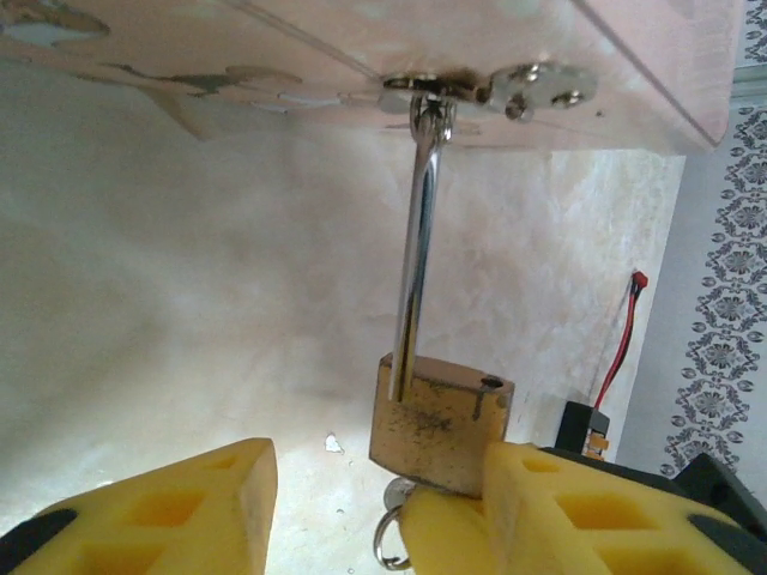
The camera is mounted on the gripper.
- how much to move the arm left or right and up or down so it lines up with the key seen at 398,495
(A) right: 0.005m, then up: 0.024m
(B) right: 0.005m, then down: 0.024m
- B
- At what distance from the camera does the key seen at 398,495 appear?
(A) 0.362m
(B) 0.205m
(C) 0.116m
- C
